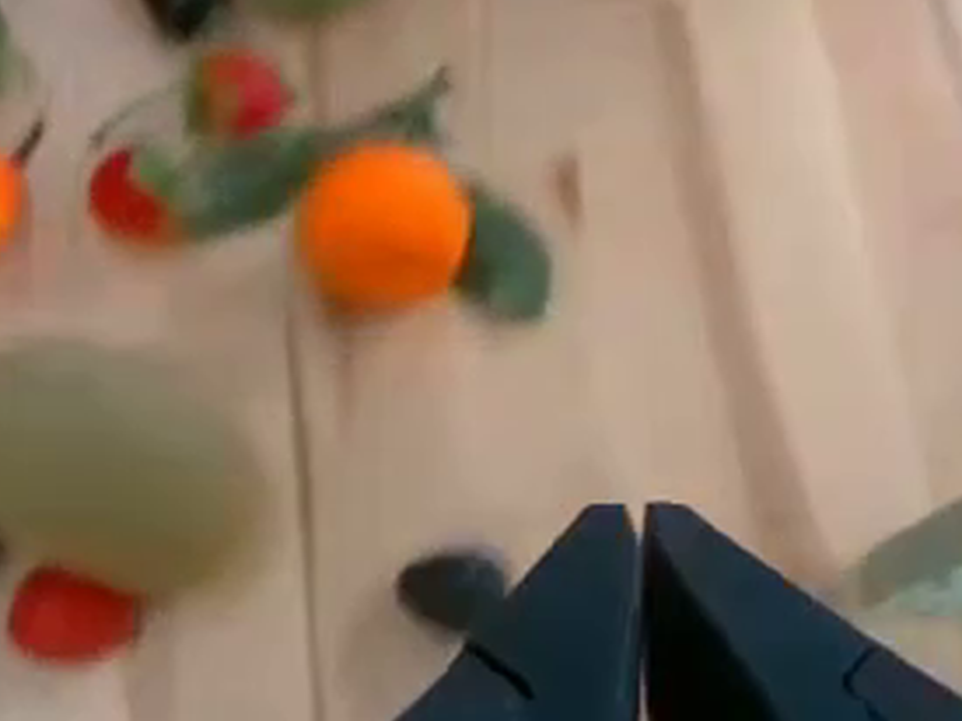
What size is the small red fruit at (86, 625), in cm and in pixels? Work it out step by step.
True size ~ 2.7 cm
Endpoints: (13, 602), (130, 640)
Size in pixels = sqrt((130 - 13)**2 + (640 - 602)**2) = 123 px
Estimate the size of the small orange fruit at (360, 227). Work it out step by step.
True size ~ 4.3 cm
Endpoints: (299, 227), (470, 227)
Size in pixels = 470 - 299 = 171 px
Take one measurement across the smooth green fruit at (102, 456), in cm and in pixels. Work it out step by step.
True size ~ 4.9 cm
Endpoints: (67, 564), (136, 355)
Size in pixels = sqrt((136 - 67)**2 + (564 - 355)**2) = 220 px
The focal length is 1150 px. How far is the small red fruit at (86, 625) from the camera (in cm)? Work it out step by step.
Depth = focal length * true size / size in pixels = 1150 * 2.7 / 123 = 25.2 cm
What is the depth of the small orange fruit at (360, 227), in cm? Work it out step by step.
Depth = focal length * true size / size in pixels = 1150 * 4.3 / 171 = 28.9 cm
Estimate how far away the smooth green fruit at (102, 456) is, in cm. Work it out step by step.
Depth = focal length * true size / size in pixels = 1150 * 4.9 / 220 = 25.6 cm
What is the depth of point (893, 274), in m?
0.346
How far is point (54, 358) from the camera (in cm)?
25.4
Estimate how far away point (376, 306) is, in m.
0.307
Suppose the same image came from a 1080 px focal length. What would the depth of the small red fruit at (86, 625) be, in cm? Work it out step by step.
Depth = focal length * true size / size in pixels = 1080 * 2.7 / 123 = 23.7 cm
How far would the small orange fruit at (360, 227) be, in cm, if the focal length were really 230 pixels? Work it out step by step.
Depth = focal length * true size / size in pixels = 230 * 4.3 / 171 = 5.8 cm
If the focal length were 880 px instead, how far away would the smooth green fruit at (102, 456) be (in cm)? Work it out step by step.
Depth = focal length * true size / size in pixels = 880 * 4.9 / 220 = 19.6 cm
